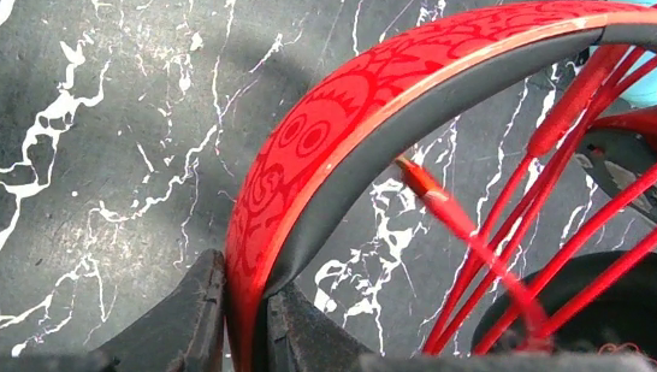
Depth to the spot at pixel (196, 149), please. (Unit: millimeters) I'd say 280 mm.
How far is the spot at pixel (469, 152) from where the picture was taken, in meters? It's 0.367 m away.
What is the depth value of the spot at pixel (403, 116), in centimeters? Around 10.9 cm.
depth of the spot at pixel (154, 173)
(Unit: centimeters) About 27.2 cm from the camera.
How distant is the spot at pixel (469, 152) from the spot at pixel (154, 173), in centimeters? Around 21.1 cm.
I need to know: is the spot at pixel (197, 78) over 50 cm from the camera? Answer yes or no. No.
